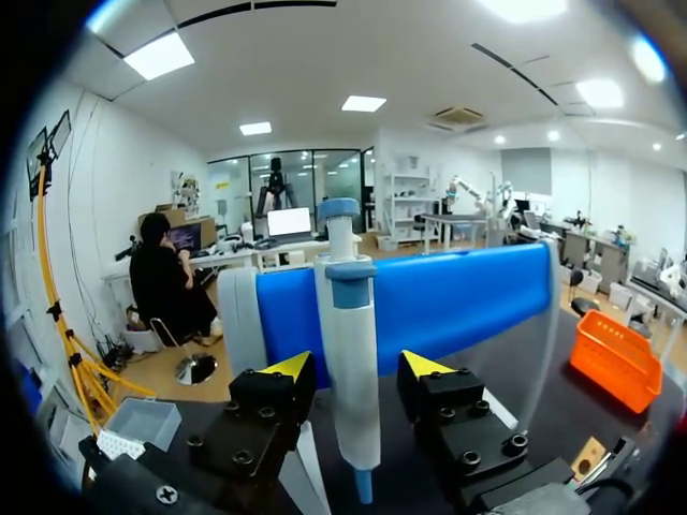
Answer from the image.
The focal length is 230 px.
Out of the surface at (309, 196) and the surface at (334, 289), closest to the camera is the surface at (334, 289).
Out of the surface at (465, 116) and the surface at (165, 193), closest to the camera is the surface at (165, 193).
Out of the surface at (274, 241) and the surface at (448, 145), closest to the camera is the surface at (274, 241).
